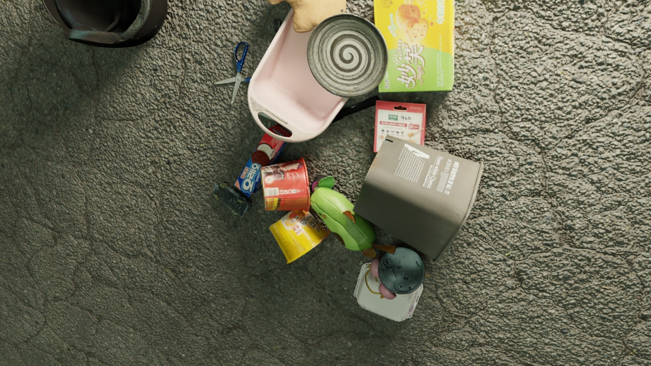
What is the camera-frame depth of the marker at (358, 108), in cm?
110.4
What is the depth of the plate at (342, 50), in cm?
98.8
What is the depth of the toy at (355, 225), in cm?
114.8
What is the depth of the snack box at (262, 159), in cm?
122.2
